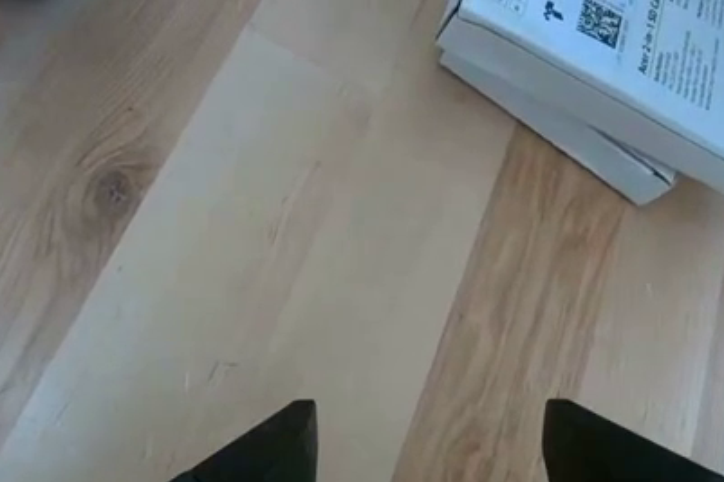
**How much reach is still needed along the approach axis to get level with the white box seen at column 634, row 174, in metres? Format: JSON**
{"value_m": 0.095}

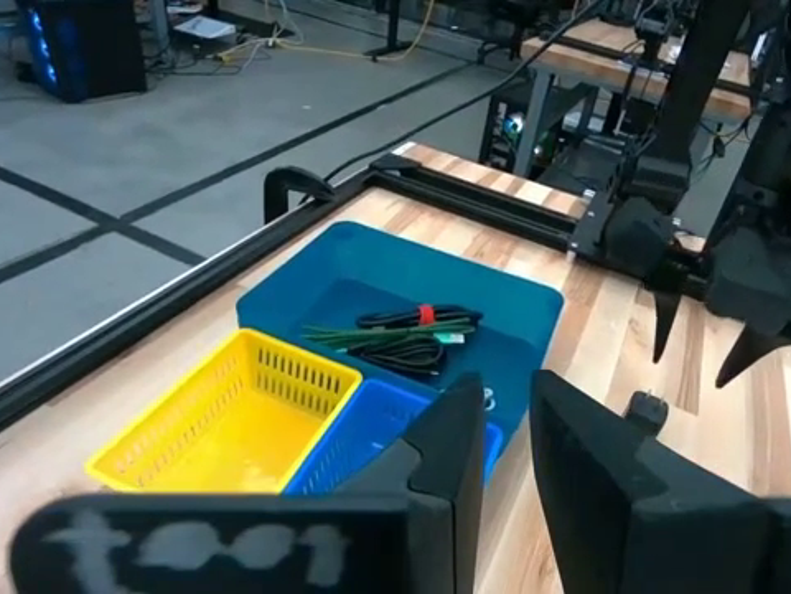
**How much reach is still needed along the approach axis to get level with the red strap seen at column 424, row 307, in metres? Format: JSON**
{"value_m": 0.402}

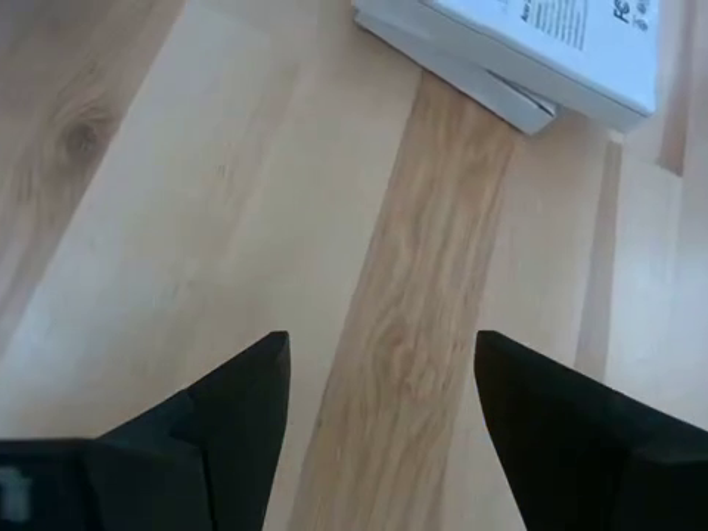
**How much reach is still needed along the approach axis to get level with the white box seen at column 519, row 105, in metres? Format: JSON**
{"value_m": 0.095}

